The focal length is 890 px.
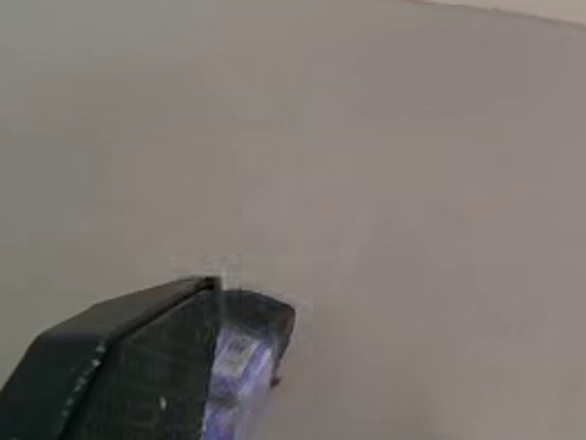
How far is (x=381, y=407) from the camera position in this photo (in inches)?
6.83

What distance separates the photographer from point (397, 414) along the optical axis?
0.566 ft

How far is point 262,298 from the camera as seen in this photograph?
18.7 cm

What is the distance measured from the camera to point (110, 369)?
7.5cm

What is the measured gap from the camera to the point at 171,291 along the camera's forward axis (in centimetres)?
10.0

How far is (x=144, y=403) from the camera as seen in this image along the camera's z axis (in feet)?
0.270

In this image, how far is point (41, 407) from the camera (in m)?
0.071
